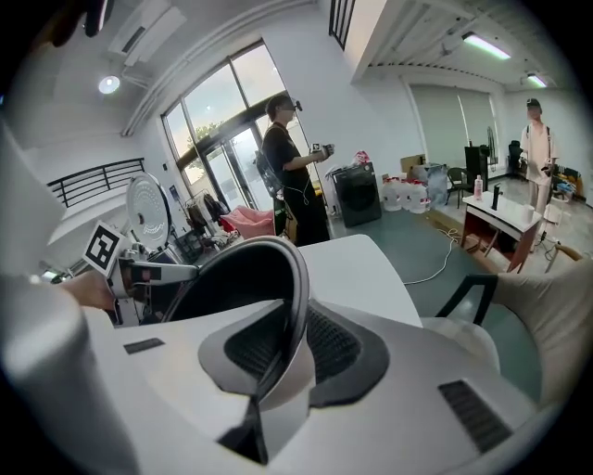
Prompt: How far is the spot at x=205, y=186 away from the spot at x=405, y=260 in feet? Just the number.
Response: 14.6

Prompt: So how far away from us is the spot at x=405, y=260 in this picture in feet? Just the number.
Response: 4.0

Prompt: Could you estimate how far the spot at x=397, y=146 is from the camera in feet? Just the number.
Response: 6.9

